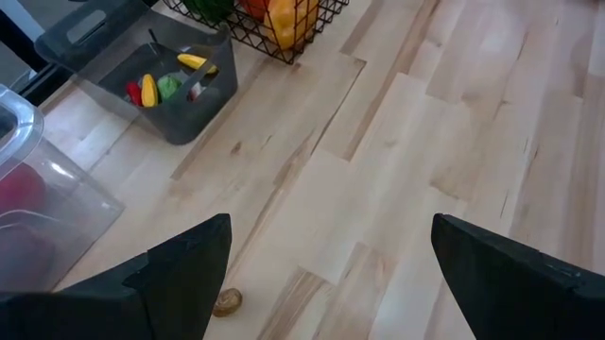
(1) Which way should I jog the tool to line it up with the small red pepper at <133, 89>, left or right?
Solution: left
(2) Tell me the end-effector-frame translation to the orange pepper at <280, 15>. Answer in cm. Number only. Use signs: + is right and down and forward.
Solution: -4.3, -11.1, 33.1
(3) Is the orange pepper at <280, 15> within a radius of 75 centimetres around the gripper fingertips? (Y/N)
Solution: Y.
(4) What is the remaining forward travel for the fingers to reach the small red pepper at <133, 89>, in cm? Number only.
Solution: 30.7
